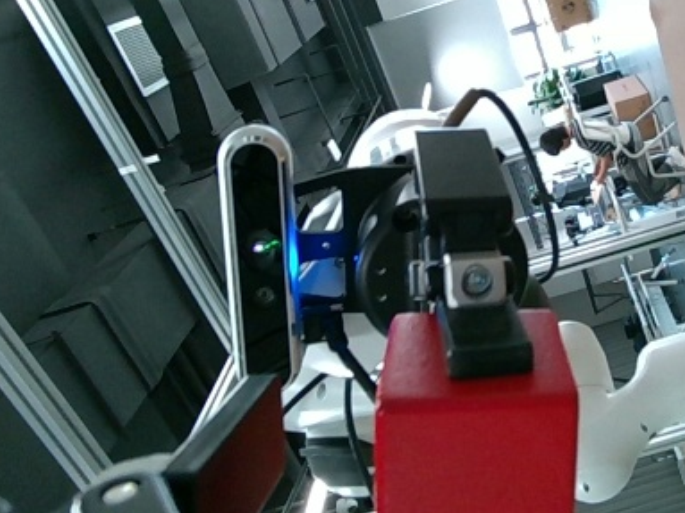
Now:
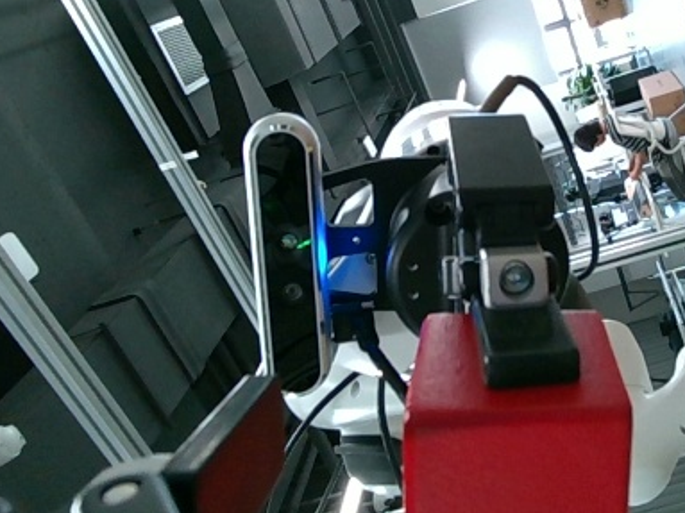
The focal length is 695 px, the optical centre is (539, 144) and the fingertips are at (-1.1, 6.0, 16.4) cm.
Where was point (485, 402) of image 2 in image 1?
[449, 391]
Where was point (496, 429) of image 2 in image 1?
[458, 415]
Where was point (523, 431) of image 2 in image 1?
[486, 412]
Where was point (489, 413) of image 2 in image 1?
[452, 401]
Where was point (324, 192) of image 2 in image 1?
[295, 200]
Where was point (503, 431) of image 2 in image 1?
[464, 417]
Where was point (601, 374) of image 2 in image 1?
[552, 365]
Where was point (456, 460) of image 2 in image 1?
[422, 443]
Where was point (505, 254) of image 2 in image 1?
[467, 259]
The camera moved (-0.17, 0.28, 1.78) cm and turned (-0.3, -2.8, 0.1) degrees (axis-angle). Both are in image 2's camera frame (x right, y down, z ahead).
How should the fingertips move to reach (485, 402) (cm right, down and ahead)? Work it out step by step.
Match in image 1: (449, 391)
Lens distortion: small
Corrected for the turn = (449, 391) rotated by (0.3, 2.8, -0.1) degrees = (484, 386)
Disparity in y = 386 − 402 = -16 px
Pixels from centre = 386 − 144 = 242 px
Depth = (focal length × move down − pixels from centre × move ahead) ÷ disparity = (695 × 0.28 − 242 × 1.78) ÷ (-16) = (194.6 − 430.76) ÷ (-16) = -236.16 ÷ (-16) = 14.8 cm
Right of the camera = (x − centre x) × depth ÷ focal length = (485 − 539) × 14.8 ÷ 695 = -1.1 cm
Down from the camera = (y − centre y) × depth ÷ focal length = (402 − 144) × 14.8 ÷ 695 = 5.5 cm
Offset = (right, down, depth) − fingertips = (-1.1, 5.5, 14.8) − (-1.1, 6.0, 16.4) = (0.0, -0.5, -1.6) cm
Would the fingertips close on that exact spot? yes
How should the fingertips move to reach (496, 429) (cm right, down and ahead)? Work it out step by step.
Match in image 1: (458, 415)
Lens distortion: small
Corrected for the turn = (458, 415) rotated by (0.3, 2.8, -0.1) degrees = (493, 410)
Disparity in y = 410 − 429 = -19 px
Pixels from centre = 410 − 144 = 266 px
Depth = (focal length × move down − pixels from centre × move ahead) ÷ disparity = (695 × 0.28 − 266 × 1.78) ÷ (-19) = (194.6 − 473.48) ÷ (-19) = -278.88 ÷ (-19) = 14.7 cm
Right of the camera = (x − centre x) × depth ÷ focal length = (496 − 539) × 14.7 ÷ 695 = -0.9 cm
Down from the camera = (y − centre y) × depth ÷ focal length = (429 − 144) × 14.7 ÷ 695 = 6.0 cm
Offset = (right, down, depth) − fingertips = (-0.9, 6.0, 14.7) − (-1.1, 6.0, 16.4) = (0.2, 0.0, -1.7) cm
Would the fingertips close on that exact spot? yes
